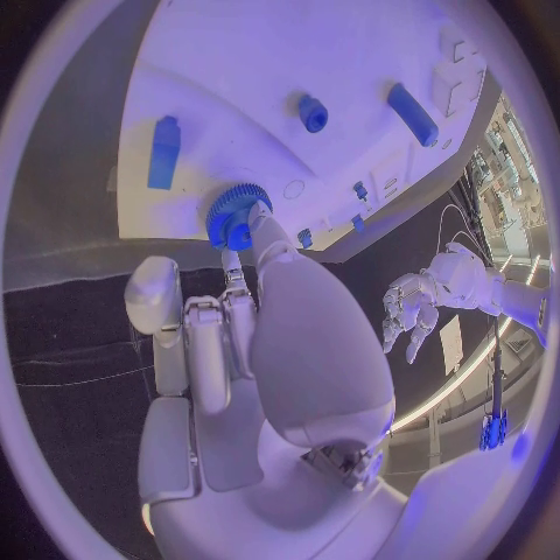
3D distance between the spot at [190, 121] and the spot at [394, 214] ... 0.513 m.
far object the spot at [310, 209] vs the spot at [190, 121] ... The spot at [310, 209].
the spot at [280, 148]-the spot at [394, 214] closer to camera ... The spot at [280, 148].
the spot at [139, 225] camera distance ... 0.097 m.
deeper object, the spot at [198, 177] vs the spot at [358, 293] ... The spot at [358, 293].
